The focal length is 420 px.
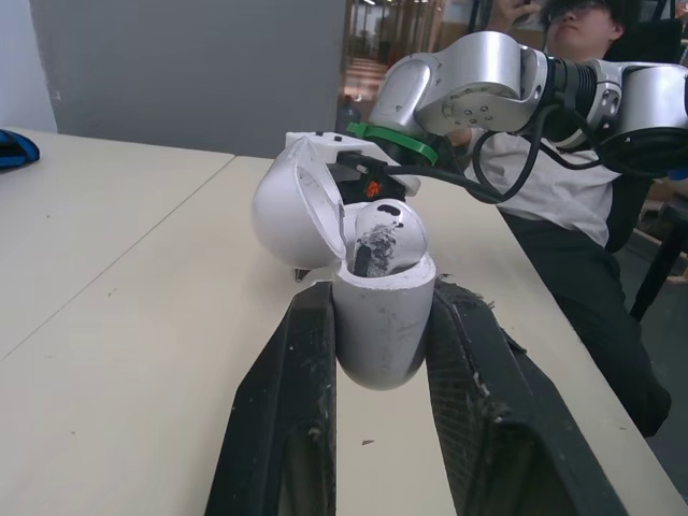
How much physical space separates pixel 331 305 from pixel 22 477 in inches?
7.78

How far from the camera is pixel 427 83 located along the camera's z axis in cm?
31.8

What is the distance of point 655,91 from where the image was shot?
0.295m

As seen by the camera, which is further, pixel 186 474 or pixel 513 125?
pixel 513 125

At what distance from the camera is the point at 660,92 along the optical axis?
29.4 cm

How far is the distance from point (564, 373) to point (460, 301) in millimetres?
253

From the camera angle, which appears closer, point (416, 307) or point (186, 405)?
point (416, 307)

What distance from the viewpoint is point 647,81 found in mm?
299

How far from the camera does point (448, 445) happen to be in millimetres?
73

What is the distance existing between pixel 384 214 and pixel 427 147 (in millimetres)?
268

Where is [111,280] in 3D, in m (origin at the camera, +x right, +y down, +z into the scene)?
(-0.183, 0.018, 0.329)

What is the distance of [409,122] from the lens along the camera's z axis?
1.059ft

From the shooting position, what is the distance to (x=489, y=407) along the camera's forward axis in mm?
59

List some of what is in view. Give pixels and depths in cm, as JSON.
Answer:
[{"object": "seated person", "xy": [561, 198], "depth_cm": 99.5}, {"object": "case", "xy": [382, 324], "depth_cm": 7.8}]

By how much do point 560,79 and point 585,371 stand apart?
0.678 feet

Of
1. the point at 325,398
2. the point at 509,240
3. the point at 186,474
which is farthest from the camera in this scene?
the point at 509,240

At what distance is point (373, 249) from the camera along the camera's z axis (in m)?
0.079

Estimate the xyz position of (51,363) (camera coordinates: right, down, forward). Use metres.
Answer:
(-0.174, 0.063, 0.247)
